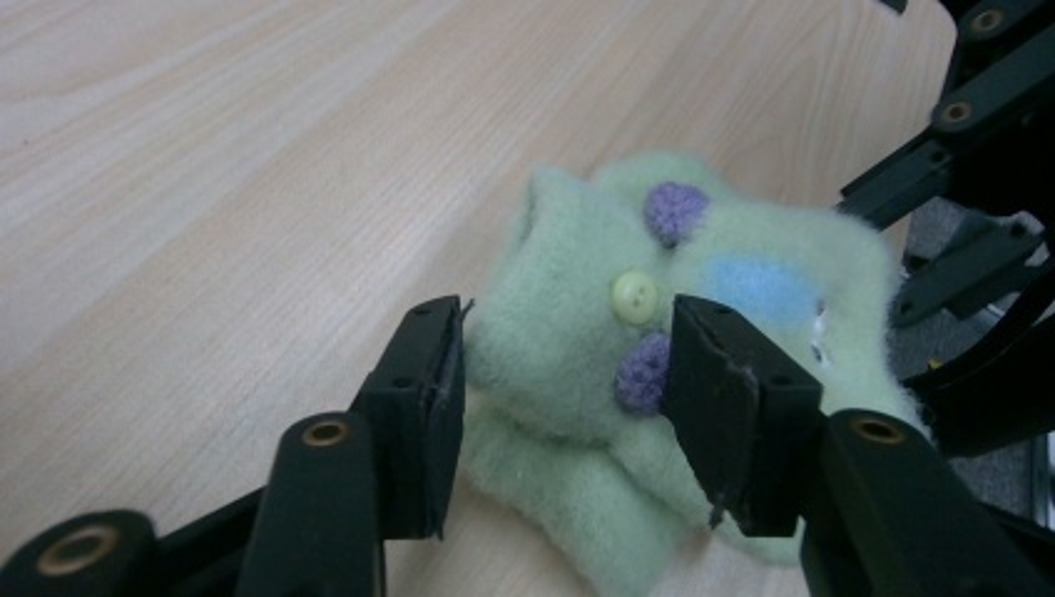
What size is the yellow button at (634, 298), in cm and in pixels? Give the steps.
True size ≈ 1.1 cm
Edge pixels: (634, 272), (634, 324)
Size in pixels = 324 - 272 = 52 px
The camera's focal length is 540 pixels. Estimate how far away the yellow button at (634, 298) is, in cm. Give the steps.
Distance from the camera = focal length * true size / size in pixels = 540 * 1.1 / 52 = 11.4 cm
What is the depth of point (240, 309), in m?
0.135
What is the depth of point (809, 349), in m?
0.097
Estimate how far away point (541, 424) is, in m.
0.102
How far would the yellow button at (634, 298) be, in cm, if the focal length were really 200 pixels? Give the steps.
Distance from the camera = focal length * true size / size in pixels = 200 * 1.1 / 52 = 4.2 cm
